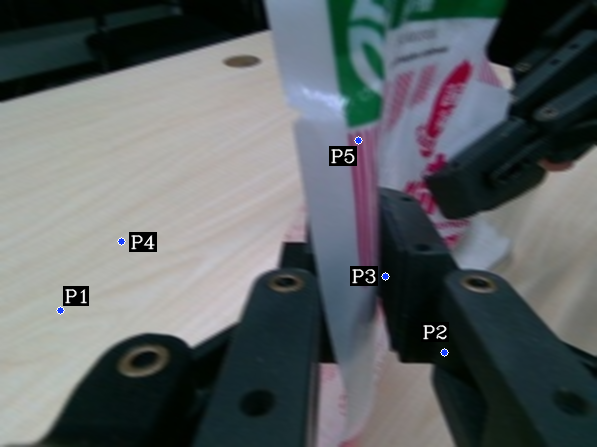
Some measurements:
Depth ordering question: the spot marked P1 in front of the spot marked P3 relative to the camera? No.
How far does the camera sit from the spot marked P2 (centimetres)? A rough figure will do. ~8 cm.
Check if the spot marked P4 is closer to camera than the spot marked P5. No.
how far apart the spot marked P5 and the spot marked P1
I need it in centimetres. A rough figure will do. ~25 cm.
